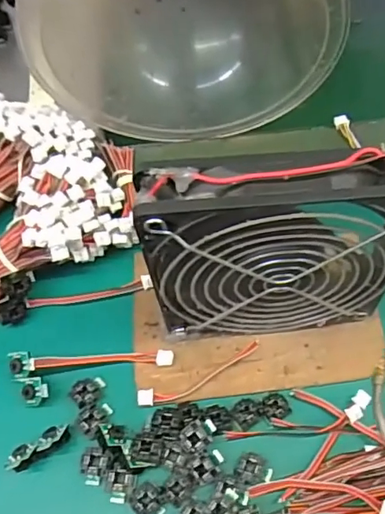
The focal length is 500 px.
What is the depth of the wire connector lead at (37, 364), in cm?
27.6
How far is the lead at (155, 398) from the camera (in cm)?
27.8
